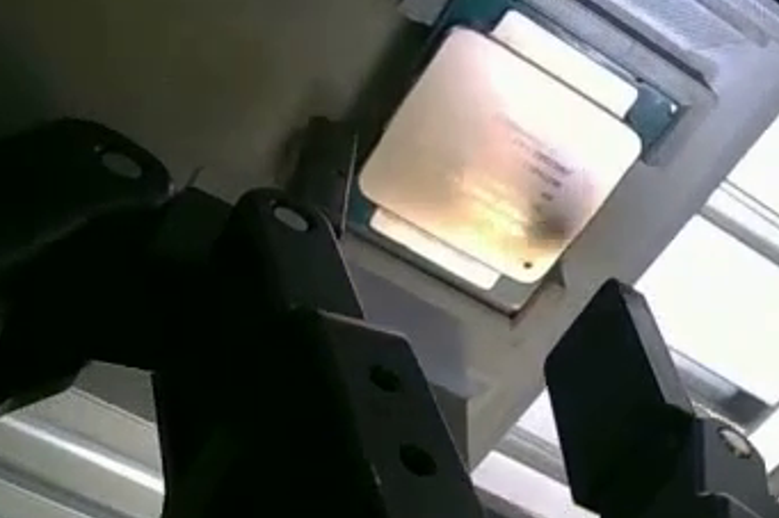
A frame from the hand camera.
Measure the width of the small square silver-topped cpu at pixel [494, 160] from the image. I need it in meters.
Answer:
around 0.041 meters
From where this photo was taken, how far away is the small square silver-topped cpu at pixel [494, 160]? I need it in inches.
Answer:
around 6.5 inches
